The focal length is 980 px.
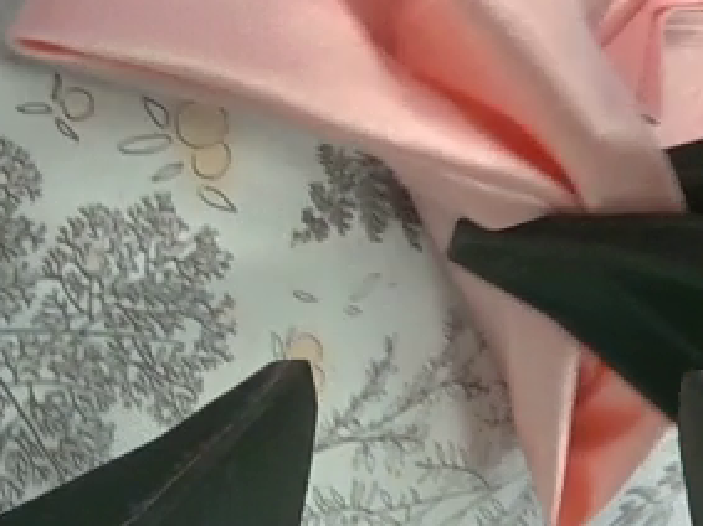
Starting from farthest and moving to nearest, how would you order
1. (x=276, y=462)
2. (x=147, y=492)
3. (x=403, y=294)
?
(x=403, y=294), (x=276, y=462), (x=147, y=492)

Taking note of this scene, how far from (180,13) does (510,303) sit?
0.356ft

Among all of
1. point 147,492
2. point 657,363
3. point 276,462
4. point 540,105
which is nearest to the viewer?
point 147,492

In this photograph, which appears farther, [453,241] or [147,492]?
[453,241]

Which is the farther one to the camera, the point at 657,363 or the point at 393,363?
the point at 393,363

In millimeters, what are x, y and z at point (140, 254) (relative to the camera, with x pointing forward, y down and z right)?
(186, -2, -38)

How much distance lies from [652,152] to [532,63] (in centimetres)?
3.4

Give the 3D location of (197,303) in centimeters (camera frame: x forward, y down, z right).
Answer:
(19.8, 0.8, -2.9)

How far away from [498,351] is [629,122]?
94mm

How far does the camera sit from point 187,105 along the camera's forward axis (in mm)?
185

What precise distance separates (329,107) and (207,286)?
0.054 m

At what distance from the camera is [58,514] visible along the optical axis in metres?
0.092

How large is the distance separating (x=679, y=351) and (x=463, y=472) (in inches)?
4.00

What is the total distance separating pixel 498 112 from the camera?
174mm

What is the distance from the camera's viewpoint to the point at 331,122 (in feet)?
0.533

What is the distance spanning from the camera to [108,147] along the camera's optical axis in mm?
176

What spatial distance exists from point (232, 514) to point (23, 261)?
3.00 inches

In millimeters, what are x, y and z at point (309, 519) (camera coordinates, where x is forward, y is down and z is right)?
(236, 61, -9)

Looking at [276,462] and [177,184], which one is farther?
[177,184]

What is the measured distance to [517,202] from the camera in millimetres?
192

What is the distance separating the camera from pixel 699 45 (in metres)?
0.276

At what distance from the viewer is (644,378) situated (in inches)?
7.99

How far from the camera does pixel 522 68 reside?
0.544 feet
